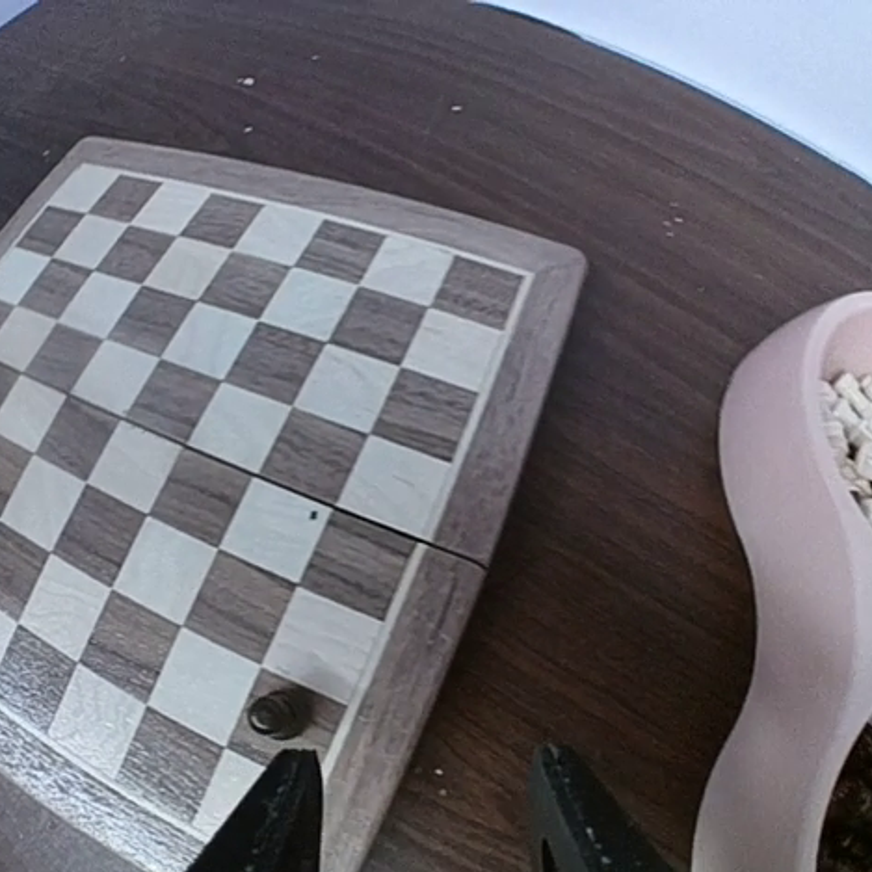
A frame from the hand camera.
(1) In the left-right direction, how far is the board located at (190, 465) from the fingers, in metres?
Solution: left 0.083 metres
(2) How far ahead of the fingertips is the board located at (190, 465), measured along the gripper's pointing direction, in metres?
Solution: about 0.133 metres
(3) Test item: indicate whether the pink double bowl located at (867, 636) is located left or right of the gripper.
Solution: right
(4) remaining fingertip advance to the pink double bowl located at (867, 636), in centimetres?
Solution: about 6.2 centimetres
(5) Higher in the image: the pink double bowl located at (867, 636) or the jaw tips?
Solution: the pink double bowl located at (867, 636)
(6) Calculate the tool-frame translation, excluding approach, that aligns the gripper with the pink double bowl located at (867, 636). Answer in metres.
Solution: right 0.146 metres; down 0.037 metres
